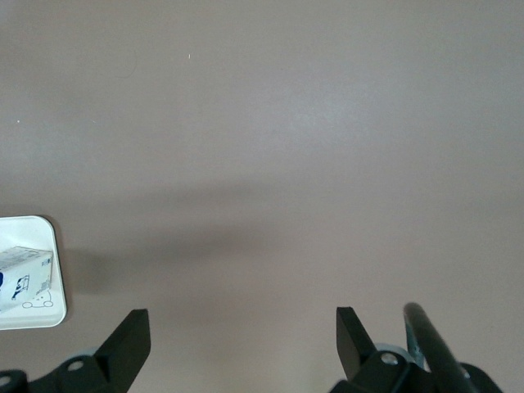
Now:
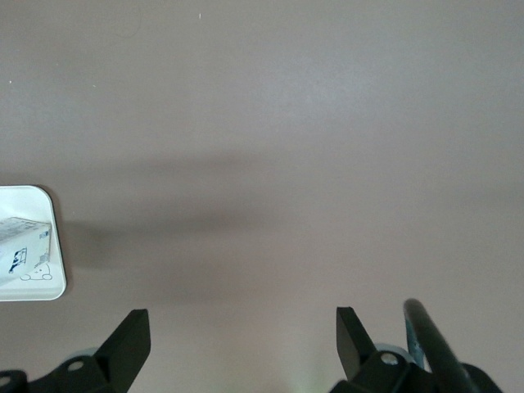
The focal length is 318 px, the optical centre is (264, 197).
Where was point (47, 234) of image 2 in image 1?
[48, 262]
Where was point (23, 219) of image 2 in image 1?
[26, 248]
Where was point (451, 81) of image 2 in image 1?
[423, 104]
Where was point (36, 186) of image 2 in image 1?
[39, 216]
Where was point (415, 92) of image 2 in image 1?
[390, 115]
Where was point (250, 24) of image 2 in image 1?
[235, 62]
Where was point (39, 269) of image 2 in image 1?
[41, 296]
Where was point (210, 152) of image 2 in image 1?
[202, 178]
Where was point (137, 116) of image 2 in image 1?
[133, 148]
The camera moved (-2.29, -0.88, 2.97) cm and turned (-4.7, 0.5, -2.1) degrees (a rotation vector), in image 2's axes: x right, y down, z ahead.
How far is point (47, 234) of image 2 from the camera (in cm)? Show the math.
Match in image 1: (48, 262)
Lens distortion: small
With the camera's turn undone = (48, 262) rotated by (4.7, -0.5, 2.1) degrees = (45, 228)
Parallax in y = 228 - 234 = -6 px, too small to triangulate
Depth by eye ≈ 55.2 cm
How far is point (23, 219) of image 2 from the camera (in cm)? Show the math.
Match in image 1: (26, 248)
Lens distortion: small
With the camera's turn undone = (26, 248) rotated by (4.7, -0.5, 2.1) degrees = (22, 213)
Parallax in y = 213 - 219 = -6 px, too small to triangulate
Depth by eye ≈ 55.3 cm
